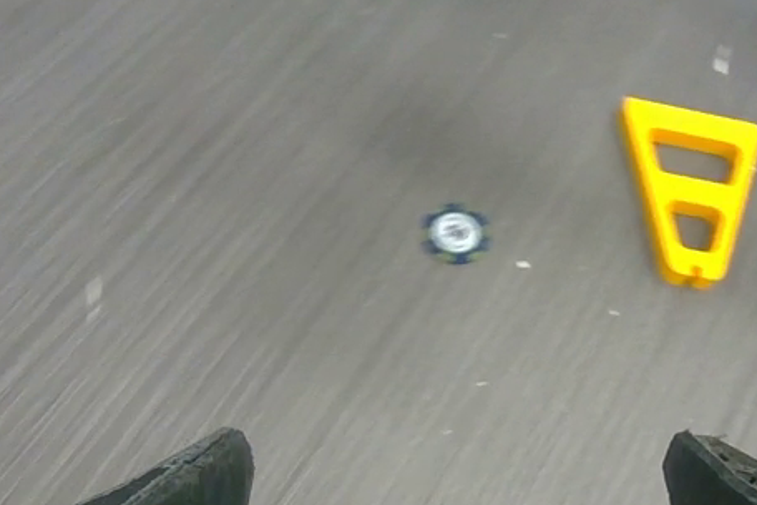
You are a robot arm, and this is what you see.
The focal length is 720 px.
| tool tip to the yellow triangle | 35.5 centimeters. |
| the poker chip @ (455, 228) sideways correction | 1.2 centimeters left. |
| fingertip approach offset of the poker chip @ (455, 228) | 25.8 centimeters. |
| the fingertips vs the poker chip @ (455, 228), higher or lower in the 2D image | Lower. |
